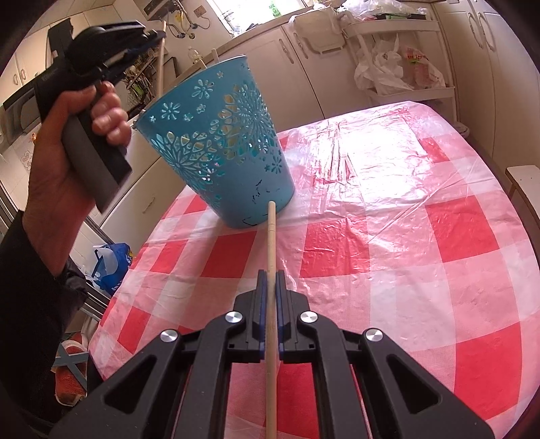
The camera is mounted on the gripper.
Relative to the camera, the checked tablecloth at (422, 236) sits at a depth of 0.126 meters.
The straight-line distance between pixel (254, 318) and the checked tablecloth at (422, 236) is 0.132 meters.
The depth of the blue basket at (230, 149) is 0.164 meters.
